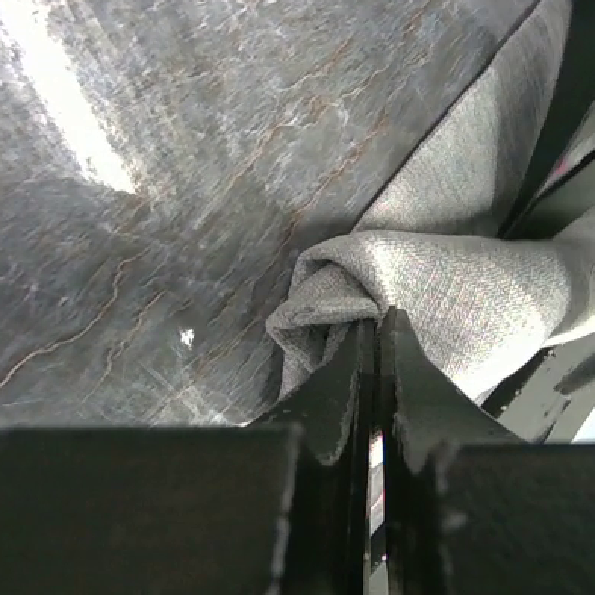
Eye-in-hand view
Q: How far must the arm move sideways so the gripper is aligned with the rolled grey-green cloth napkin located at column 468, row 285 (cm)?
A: Just about 2.5 centimetres to the right.
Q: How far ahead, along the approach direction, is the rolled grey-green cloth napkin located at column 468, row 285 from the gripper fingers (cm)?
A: The rolled grey-green cloth napkin located at column 468, row 285 is 1.7 centimetres ahead.
